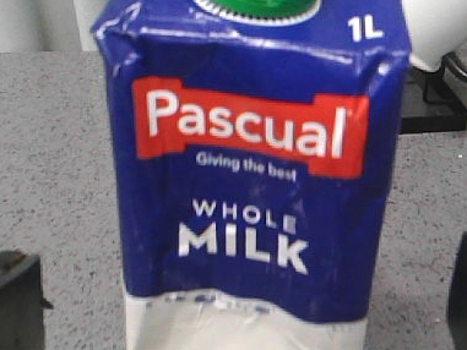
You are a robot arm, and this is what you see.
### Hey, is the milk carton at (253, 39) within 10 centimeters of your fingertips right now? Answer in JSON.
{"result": true}

